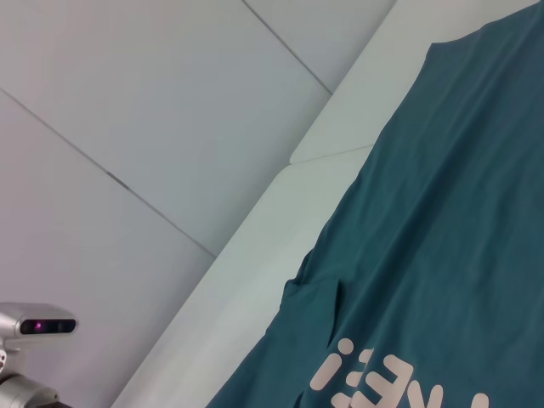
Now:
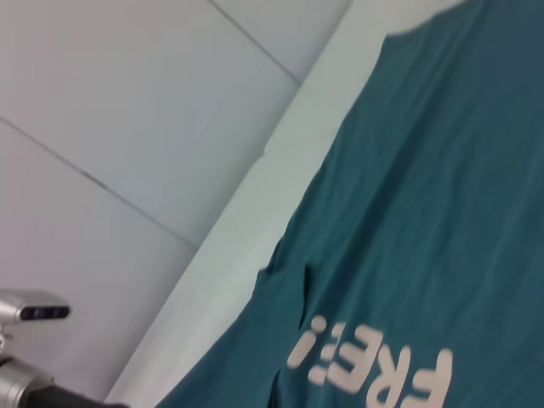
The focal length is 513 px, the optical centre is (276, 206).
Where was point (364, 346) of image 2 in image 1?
[392, 378]
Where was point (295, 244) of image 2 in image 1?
[325, 257]
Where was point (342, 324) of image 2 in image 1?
[370, 351]
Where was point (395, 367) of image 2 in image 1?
[425, 406]
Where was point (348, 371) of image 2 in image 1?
[374, 402]
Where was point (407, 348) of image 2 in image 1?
[439, 387]
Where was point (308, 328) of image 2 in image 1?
[335, 350]
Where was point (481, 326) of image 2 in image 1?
[522, 374]
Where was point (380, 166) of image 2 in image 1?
[419, 183]
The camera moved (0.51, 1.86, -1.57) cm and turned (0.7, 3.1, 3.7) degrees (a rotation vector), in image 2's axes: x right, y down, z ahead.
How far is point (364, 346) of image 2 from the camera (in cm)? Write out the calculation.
Same point in image 1: (392, 378)
Lens distortion: small
Corrected for the turn = (392, 378) rotated by (-0.7, -3.1, -3.7) degrees = (375, 376)
Shift in y = 376 - 346 = 30 px
Pixels from centre = 376 - 206 = 170 px
Depth = (focal length × move down - pixels from centre × move ahead) / shift = (513 × 1.86 - 170 × (-1.57)) / 30 = (954.18 - (-266.9)) / 30 = 1221.08 / 30 = 40.7 cm
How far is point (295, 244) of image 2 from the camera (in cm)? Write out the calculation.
Same point in image 1: (325, 257)
Lens distortion: small
Corrected for the turn = (325, 257) rotated by (-0.7, -3.1, -3.7) degrees = (301, 261)
Shift in y = 261 - 244 = 17 px
Pixels from centre = 261 - 206 = 55 px
Depth = (focal length × move down - pixels from centre × move ahead) / shift = (513 × 1.86 - 55 × (-1.57)) / 17 = (954.18 - (-86.35)) / 17 = 1040.53 / 17 = 61.2 cm
